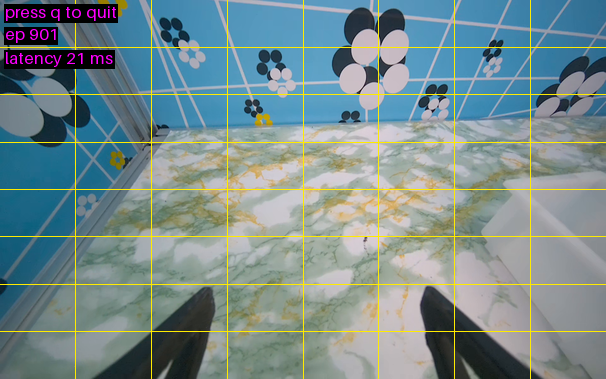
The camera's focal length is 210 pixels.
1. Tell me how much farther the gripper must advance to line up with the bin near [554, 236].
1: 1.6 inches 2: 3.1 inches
2
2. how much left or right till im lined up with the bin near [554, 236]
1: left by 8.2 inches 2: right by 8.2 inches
2
